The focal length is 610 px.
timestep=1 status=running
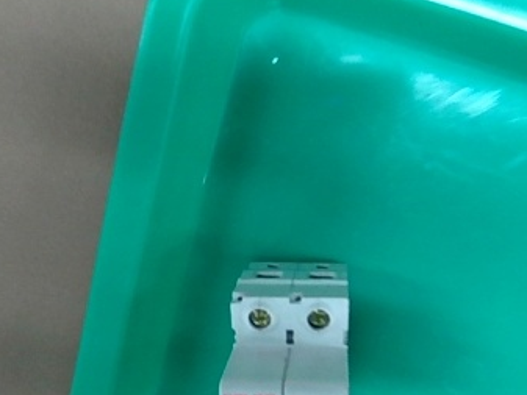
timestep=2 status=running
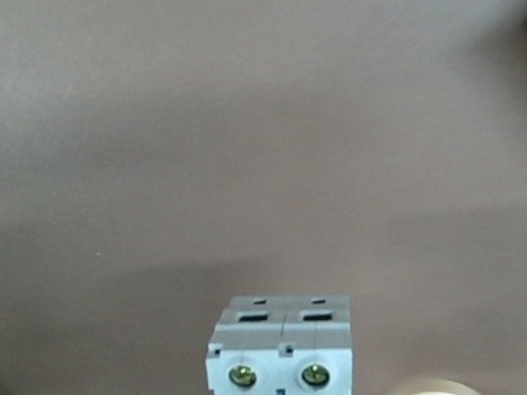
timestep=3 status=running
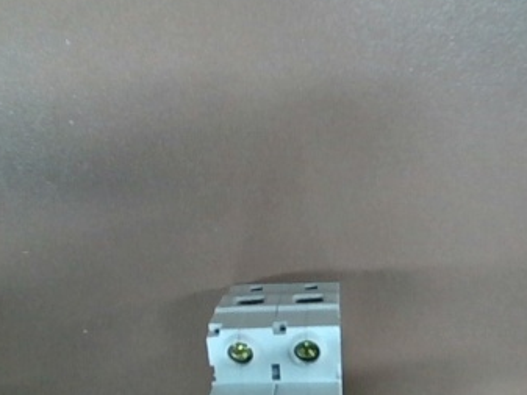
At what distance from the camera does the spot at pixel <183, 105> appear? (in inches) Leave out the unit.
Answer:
7.6
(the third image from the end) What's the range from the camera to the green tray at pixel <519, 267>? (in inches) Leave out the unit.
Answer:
8.2
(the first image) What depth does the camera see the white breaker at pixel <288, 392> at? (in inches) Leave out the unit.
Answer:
6.4
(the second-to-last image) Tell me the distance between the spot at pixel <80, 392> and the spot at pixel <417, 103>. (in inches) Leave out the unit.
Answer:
8.5
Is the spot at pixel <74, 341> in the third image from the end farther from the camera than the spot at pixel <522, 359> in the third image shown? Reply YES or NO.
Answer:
YES
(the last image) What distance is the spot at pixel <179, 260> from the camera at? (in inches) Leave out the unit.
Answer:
8.0
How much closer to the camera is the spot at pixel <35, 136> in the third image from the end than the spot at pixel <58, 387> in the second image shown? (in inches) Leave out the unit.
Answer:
3.2
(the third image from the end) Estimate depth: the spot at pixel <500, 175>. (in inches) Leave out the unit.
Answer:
8.0
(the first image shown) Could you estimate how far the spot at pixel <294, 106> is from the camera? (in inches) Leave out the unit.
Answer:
8.3
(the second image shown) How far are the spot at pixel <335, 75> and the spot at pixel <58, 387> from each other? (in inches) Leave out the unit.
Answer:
8.1
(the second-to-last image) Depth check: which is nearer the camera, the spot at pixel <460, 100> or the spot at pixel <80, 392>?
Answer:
spot at pixel <460, 100>
